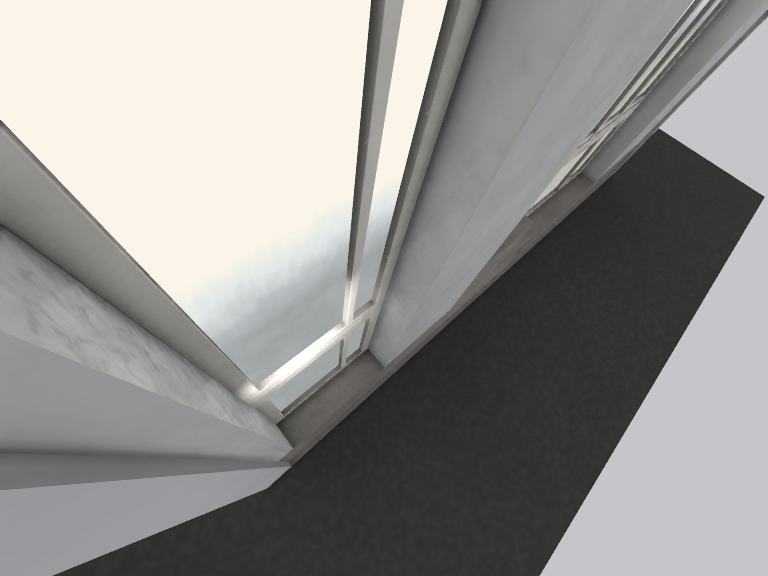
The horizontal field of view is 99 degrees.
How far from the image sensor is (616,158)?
2575 mm

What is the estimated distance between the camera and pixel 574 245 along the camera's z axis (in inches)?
118.61

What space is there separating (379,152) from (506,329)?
223.9 centimetres

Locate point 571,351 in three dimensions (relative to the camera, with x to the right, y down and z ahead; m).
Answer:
(1.420, 0.481, 2.499)

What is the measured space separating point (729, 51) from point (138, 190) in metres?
3.886

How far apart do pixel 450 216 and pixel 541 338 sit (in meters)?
2.129

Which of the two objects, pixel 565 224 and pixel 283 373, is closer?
pixel 283 373

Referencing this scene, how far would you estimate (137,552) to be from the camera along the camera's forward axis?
64.11 inches

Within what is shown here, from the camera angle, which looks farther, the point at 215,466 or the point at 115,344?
the point at 215,466

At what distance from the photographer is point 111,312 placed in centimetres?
37.4

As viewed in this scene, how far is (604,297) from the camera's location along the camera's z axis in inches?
109.62

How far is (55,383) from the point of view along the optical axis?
0.735ft

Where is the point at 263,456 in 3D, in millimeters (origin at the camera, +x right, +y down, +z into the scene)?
(-401, 561, 1099)

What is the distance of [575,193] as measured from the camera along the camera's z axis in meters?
2.691

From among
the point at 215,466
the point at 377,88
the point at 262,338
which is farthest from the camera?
the point at 262,338

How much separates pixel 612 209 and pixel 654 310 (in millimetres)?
1109

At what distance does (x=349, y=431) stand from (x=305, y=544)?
1.922 ft

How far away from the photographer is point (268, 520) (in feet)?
5.778

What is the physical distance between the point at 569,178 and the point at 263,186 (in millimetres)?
2895

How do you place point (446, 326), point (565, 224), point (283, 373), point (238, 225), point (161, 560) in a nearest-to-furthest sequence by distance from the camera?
1. point (238, 225)
2. point (283, 373)
3. point (161, 560)
4. point (446, 326)
5. point (565, 224)

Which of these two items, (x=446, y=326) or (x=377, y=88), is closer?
(x=377, y=88)

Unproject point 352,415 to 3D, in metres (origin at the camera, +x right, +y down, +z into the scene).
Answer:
(-0.197, 0.798, 2.065)

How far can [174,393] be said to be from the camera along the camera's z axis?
0.383 metres
